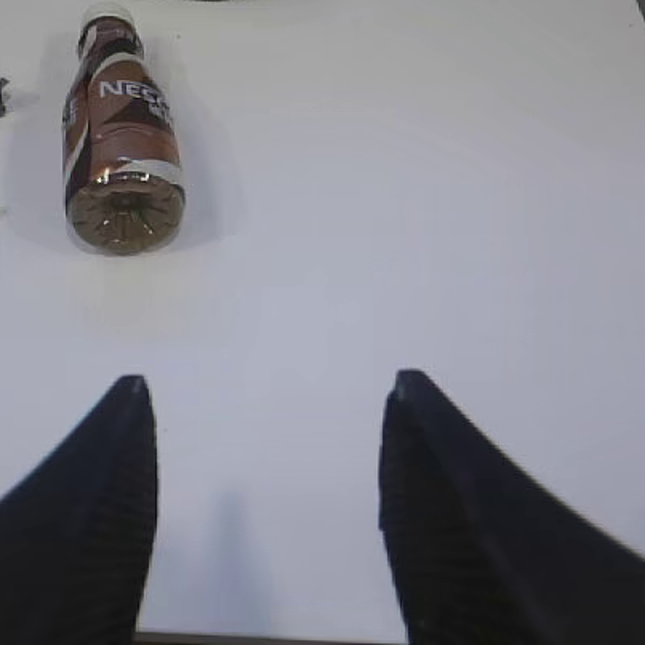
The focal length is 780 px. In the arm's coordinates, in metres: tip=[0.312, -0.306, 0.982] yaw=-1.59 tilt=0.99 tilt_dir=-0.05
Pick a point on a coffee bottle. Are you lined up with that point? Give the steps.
Coffee bottle: pixel (122, 165)
Going straight down, the gripper lands at: (225, 596)
Gap right in the image ≈ -0.051 m
Gap up in the image ≈ 0.177 m
Image right, in the arm's axes = (cos(yaw), sin(yaw)) = (cos(-1.59), sin(-1.59)) = (-0.019, -1.000)
Image up, in the arm's axes = (-sin(yaw), cos(yaw)) = (1.000, -0.019)
Move = gap right × image right + gap up × image up = -0.051 × (-0.019, -1.000) + 0.177 × (1.000, -0.019) = (0.178, 0.048) m
Goal = tip + move = (0.312, -0.306) + (0.178, 0.048) = (0.490, -0.258) m
Length of the move = √(0.178² + 0.048²) = 0.184 m
Lined up (within 0.02 m)? 0.184 ≥ 0.02, so no
